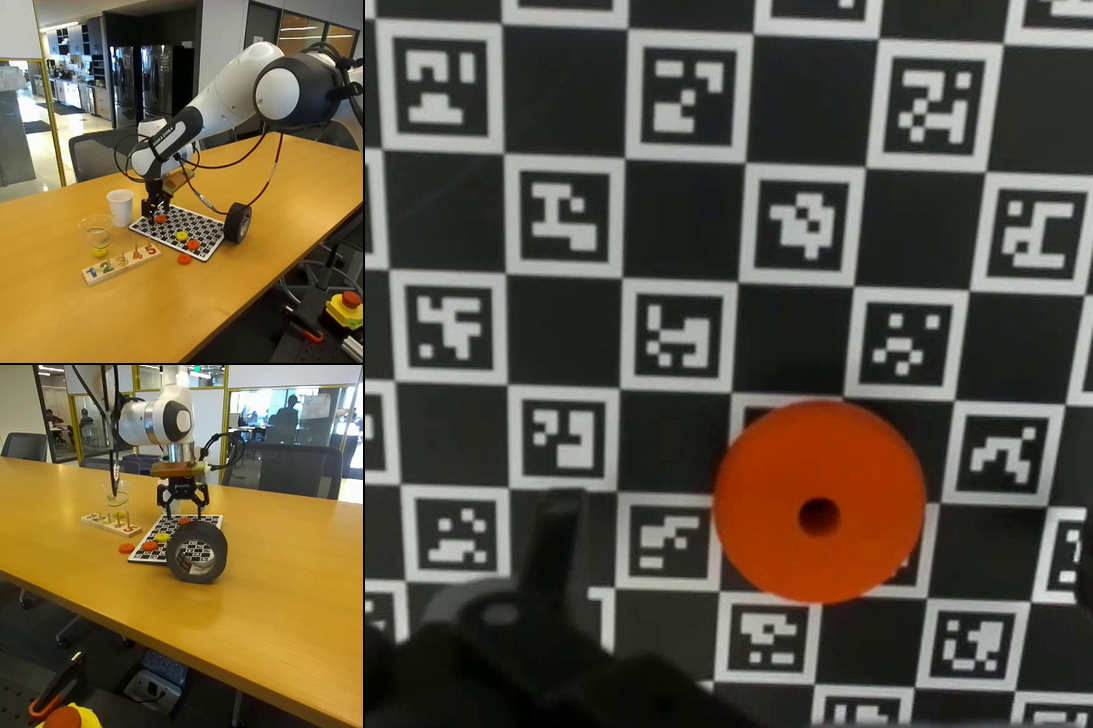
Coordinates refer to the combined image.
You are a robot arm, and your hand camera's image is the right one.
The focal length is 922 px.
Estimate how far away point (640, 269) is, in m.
0.157
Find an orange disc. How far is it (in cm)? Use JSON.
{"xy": [793, 465], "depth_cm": 15.7}
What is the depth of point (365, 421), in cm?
16.5
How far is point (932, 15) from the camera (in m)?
0.146
